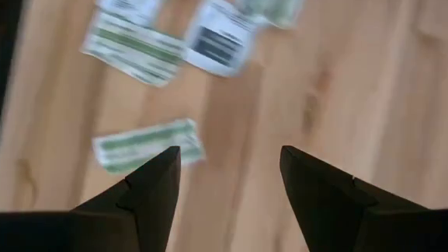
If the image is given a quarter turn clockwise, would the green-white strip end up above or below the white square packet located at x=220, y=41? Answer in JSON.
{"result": "above"}

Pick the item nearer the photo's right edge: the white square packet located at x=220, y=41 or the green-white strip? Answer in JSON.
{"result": "the white square packet"}

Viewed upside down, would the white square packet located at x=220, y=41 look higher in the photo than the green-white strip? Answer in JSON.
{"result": "no"}

